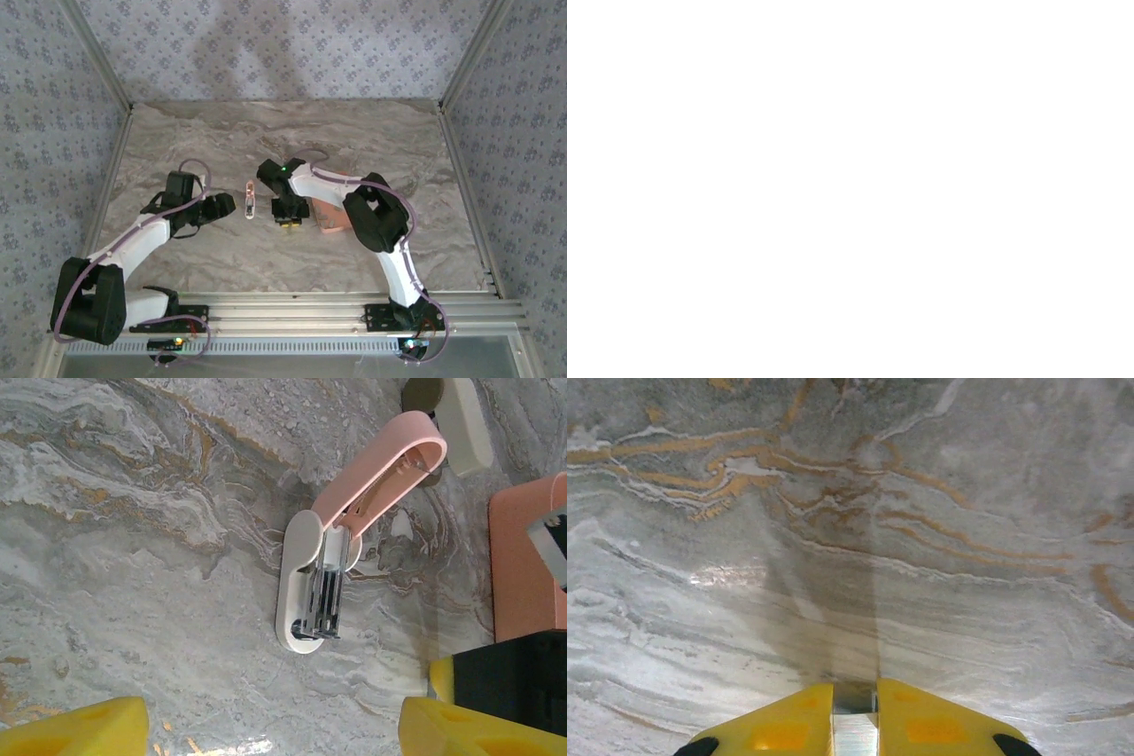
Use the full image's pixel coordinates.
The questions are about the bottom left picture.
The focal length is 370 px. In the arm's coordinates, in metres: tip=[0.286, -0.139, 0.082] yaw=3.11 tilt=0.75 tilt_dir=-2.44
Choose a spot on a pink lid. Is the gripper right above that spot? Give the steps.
Pink lid: at (377, 474)
Going straight down, the gripper lands at: (175, 668)
Error right in the image ≈ 0.057 m
Error up in the image ≈ 0.075 m
Image right, in the arm's axes = (cos(yaw), sin(yaw)) = (cos(3.11), sin(3.11)) = (-1.000, 0.032)
Image up, in the arm's axes = (-sin(yaw), cos(yaw)) = (-0.032, -1.000)
Move = error right × image right + error up × image up = 0.057 × (-1.000, 0.032) + 0.075 × (-0.032, -1.000) = (-0.059, -0.073) m
Goal = tip + move = (0.286, -0.139) + (-0.059, -0.073) = (0.227, -0.212) m
Length of the move = √((-0.059)² + (-0.073)²) = 0.094 m
Lined up (within 0.02 m)? 0.094 ≥ 0.02, so no
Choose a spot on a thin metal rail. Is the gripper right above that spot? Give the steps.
Thin metal rail: at (325, 599)
Going straight down, the gripper lands at: (175, 668)
Error right in the image ≈ 0.064 m
Error up in the image ≈ 0.028 m
Image right, in the arm's axes = (cos(yaw), sin(yaw)) = (cos(3.11), sin(3.11)) = (-1.000, 0.032)
Image up, in the arm's axes = (-sin(yaw), cos(yaw)) = (-0.032, -1.000)
Move = error right × image right + error up × image up = 0.064 × (-1.000, 0.032) + 0.028 × (-0.032, -1.000) = (-0.065, -0.026) m
Goal = tip + move = (0.286, -0.139) + (-0.065, -0.026) = (0.221, -0.165) m
Length of the move = √((-0.065)² + (-0.026)²) = 0.070 m
Lined up (within 0.02 m)? 0.070 ≥ 0.02, so no
